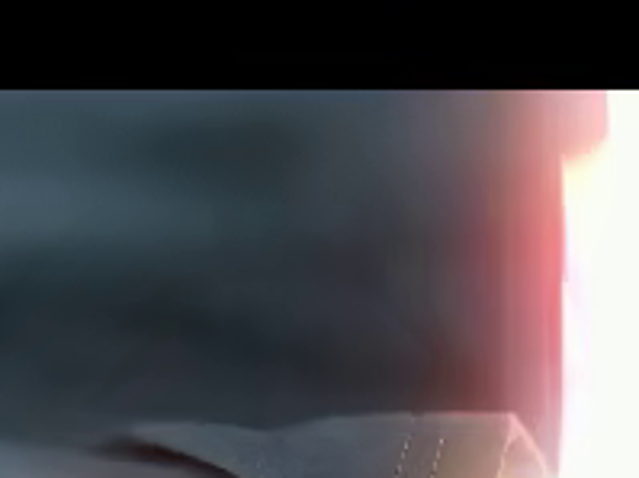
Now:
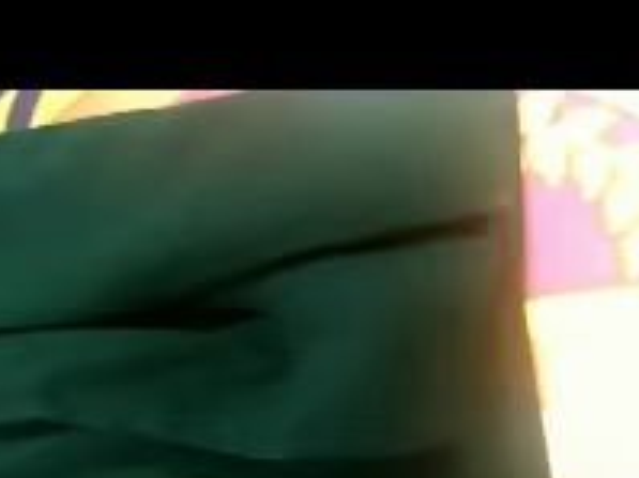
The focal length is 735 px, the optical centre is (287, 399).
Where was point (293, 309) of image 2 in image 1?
out of view
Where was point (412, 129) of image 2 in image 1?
out of view
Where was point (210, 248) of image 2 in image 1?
out of view
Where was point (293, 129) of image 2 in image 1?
out of view
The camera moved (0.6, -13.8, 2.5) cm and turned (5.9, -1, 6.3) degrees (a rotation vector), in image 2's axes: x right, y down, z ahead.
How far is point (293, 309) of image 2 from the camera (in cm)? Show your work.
Same point in image 1: out of view, so can't triangulate
Depth ≈ 18.6 cm
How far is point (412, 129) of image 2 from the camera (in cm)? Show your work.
Same point in image 1: out of view, so can't triangulate
Depth ≈ 16.6 cm
